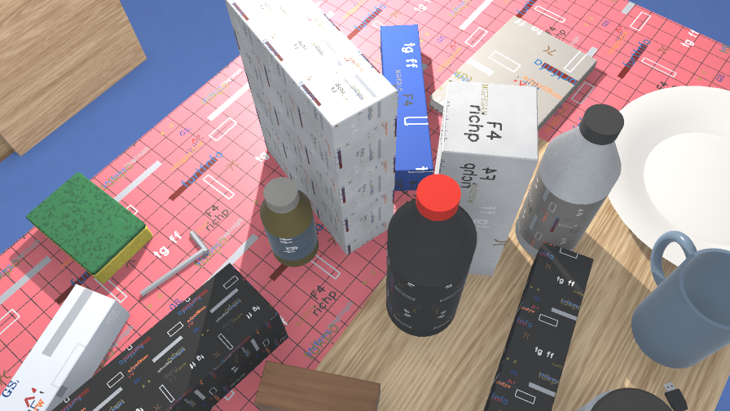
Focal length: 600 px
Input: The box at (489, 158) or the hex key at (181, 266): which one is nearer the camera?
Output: The box
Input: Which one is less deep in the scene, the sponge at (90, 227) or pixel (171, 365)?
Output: Pixel (171, 365)
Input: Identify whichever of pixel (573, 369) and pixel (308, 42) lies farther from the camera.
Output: Pixel (573, 369)
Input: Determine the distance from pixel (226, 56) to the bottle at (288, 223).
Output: 60.5 in
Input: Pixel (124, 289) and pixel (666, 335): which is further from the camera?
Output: Pixel (124, 289)
